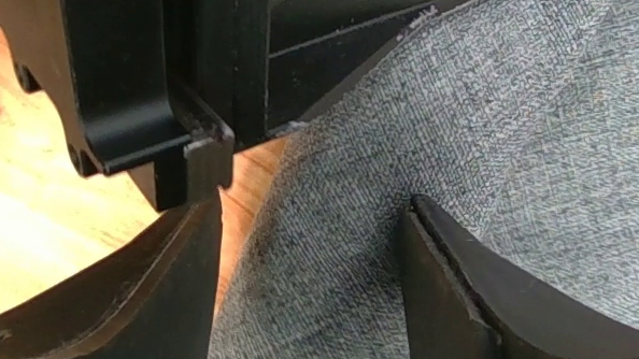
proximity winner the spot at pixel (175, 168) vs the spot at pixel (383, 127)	spot at pixel (175, 168)
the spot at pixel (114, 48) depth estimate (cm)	7.0
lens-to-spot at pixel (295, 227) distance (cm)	15.9
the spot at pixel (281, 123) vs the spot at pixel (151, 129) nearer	spot at pixel (151, 129)
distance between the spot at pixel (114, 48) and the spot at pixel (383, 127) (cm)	8.7
